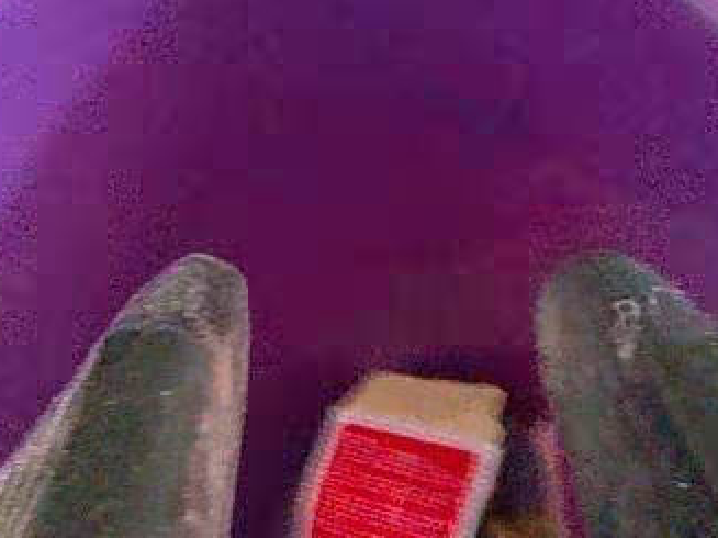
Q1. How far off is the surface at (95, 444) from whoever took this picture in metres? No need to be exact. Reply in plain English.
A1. Approximately 0.06 meters.

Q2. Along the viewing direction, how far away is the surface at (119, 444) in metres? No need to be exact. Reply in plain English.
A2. It's roughly 0.06 meters from the lens.

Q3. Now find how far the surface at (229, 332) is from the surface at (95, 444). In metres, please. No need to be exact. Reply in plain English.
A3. Straight line: 0.02 meters.

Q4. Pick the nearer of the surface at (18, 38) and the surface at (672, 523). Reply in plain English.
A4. The nearer one is the surface at (672, 523).

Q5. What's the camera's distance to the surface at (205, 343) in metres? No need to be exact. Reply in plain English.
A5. The depth is 0.08 meters.

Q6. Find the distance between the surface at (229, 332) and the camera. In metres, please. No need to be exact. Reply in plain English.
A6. Roughly 0.08 meters from the viewpoint.

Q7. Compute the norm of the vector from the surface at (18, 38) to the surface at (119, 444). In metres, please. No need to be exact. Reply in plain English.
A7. My estimate is 0.24 meters.

